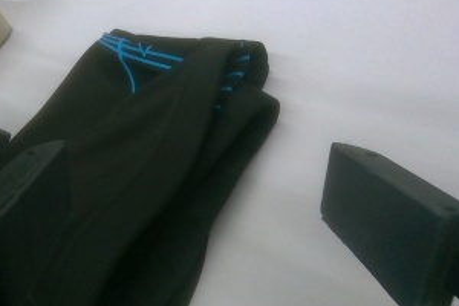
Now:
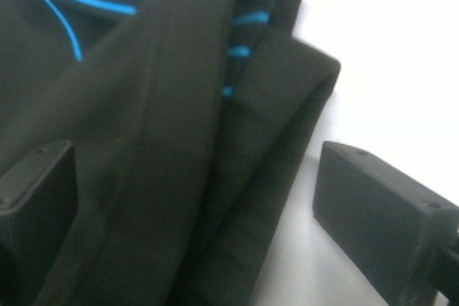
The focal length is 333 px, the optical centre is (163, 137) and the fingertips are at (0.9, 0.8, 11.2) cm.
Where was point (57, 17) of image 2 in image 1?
[125, 70]
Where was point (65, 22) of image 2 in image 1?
[129, 73]
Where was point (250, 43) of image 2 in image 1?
[232, 85]
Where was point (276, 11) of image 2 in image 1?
[249, 72]
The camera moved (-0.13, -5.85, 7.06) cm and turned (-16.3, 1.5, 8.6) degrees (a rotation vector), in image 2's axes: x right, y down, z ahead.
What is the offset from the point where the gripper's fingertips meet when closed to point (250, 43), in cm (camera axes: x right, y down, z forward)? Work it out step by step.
Same point in image 1: (232, 85)
Lens distortion: small
With the camera's turn undone = (232, 85) rotated by (16.3, -1.5, -8.6) degrees = (212, -29)
Shift in y = -29 - 43 = -72 px
Pixels from centre = -29 - 137 = -166 px
Depth = (focal length * move down - pixels from centre * move ahead) / shift = (333 * (-5.85) - (-166) * 7.06) / (-72) = (-1948.05 - (-1171.96)) / (-72) = -776.09 / (-72) = 10.8 cm
Right of the camera = (x - centre x) * depth / focal length = (250 - 163) * 10.8 / 333 = 2.8 cm
Down from the camera = (y - centre y) * depth / focal length = (43 - 137) * 10.8 / 333 = -3.0 cm
From the fingertips = (right, down, depth) - fingertips = (2.8, -3.0, 10.8) - (0.9, 0.8, 11.2) = (1.9, -3.8, -0.4) cm
Would the fingertips close on that exact spot? no
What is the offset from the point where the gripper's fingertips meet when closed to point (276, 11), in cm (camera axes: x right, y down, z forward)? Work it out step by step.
Same point in image 1: (249, 72)
Lens distortion: small
With the camera's turn undone = (249, 72) rotated by (16.3, -1.5, -8.6) degrees = (229, -48)
Shift in y = -48 - 11 = -59 px
Pixels from centre = -48 - 137 = -185 px
Depth = (focal length * move down - pixels from centre * move ahead) / shift = (333 * (-5.85) - (-185) * 7.06) / (-59) = (-1948.05 - (-1306.1)) / (-59) = -641.95 / (-59) = 10.9 cm
Right of the camera = (x - centre x) * depth / focal length = (276 - 163) * 10.9 / 333 = 3.7 cm
Down from the camera = (y - centre y) * depth / focal length = (11 - 137) * 10.9 / 333 = -4.1 cm
From the fingertips = (right, down, depth) - fingertips = (3.7, -4.1, 10.9) - (0.9, 0.8, 11.2) = (2.8, -4.9, -0.3) cm
Would the fingertips close on that exact spot? no
